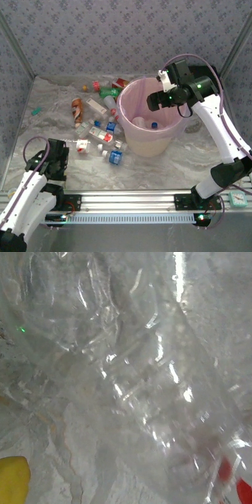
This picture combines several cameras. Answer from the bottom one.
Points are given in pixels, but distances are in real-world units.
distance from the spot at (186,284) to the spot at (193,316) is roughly 0.7 inches
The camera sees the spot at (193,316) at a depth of 5.1 inches.
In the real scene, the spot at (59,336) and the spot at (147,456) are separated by 3.7 inches, point to point.
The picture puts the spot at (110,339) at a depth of 4.8 inches.
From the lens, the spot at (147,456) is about 6.2 inches away.
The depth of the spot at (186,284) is 4.8 inches.
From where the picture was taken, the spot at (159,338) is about 5.1 inches away.
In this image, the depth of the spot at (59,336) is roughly 4.4 inches.
